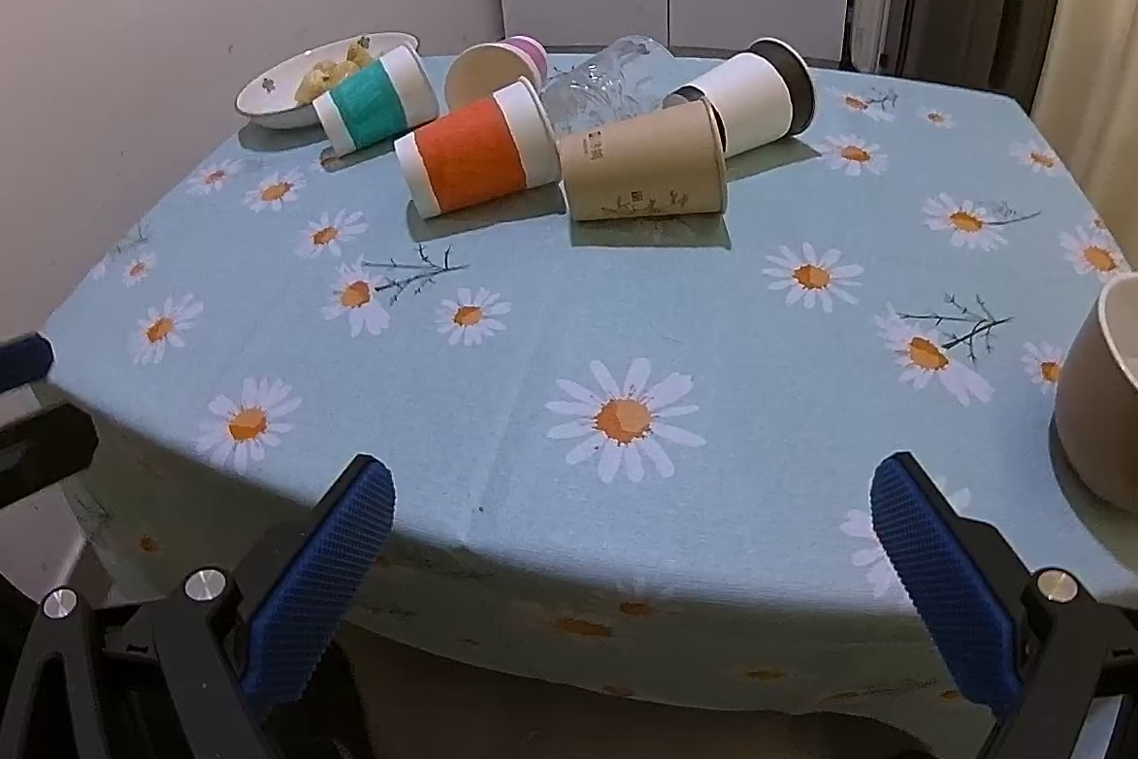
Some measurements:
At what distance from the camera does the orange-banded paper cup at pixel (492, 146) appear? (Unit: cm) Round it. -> 34
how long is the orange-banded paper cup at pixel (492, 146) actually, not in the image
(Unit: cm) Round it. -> 9
